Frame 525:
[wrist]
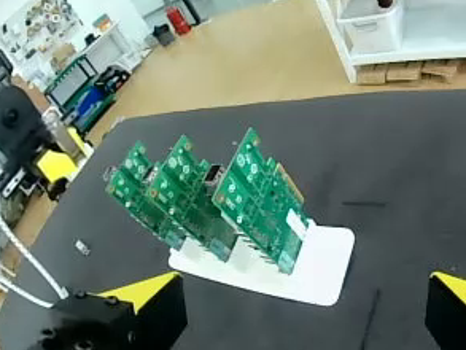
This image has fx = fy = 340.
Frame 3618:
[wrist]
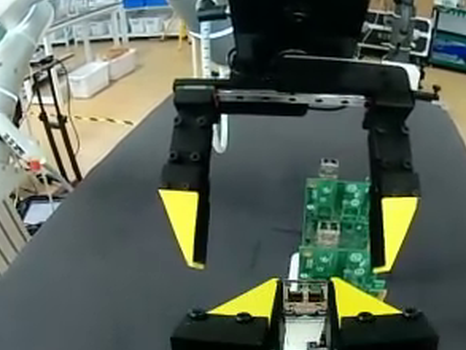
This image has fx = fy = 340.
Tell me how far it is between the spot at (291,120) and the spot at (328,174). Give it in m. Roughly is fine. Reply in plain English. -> I get 0.4m.
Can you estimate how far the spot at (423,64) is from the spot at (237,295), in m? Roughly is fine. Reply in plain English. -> About 3.4m.
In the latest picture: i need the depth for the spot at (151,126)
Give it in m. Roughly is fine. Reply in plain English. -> It's about 0.7m away.
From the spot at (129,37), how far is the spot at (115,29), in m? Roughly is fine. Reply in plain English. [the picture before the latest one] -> I'd say 0.3m.
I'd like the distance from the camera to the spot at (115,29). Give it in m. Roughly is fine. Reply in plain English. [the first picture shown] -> Depth: 4.3m.
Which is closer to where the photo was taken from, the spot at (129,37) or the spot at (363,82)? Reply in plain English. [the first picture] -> the spot at (363,82)
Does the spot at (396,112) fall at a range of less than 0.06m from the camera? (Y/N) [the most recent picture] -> N
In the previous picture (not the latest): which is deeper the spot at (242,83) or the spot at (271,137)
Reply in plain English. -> Farther: the spot at (242,83)
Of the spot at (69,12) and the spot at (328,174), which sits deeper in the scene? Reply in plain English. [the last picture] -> That's the spot at (69,12).
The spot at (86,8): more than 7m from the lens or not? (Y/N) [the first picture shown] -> N
